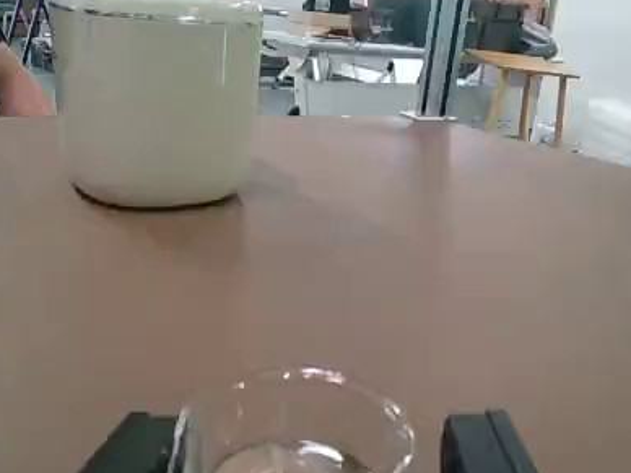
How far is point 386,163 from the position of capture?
2.022ft

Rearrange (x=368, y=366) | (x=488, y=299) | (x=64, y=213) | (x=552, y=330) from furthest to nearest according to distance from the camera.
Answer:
(x=64, y=213) > (x=488, y=299) > (x=552, y=330) > (x=368, y=366)

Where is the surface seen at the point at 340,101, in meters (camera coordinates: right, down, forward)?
(0.107, -0.564, 2.617)

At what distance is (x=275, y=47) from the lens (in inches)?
97.43

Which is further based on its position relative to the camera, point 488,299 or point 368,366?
point 488,299

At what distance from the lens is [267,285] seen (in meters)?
0.34

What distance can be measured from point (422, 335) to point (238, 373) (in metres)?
0.09

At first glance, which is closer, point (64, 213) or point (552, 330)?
point (552, 330)

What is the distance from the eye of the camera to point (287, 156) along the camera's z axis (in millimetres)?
601

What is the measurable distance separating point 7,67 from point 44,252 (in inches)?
35.31

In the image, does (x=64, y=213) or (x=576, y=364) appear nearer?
(x=576, y=364)

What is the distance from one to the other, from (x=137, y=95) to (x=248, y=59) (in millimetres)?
78

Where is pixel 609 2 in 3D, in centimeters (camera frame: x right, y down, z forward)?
(172.6, -138.1, 355.1)

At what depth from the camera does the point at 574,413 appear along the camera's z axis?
0.811 feet

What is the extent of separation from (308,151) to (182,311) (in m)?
0.35

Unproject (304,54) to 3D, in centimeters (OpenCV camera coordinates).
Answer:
(-3.8, -68.6, 236.3)

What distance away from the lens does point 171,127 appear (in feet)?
1.33

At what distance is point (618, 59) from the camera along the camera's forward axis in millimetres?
3504

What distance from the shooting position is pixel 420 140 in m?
0.74

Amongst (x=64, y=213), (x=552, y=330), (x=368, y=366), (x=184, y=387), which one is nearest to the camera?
(x=184, y=387)

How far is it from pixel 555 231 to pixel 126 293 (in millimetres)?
312

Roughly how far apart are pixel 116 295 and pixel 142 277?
22 mm

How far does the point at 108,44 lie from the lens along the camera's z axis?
37.7 centimetres
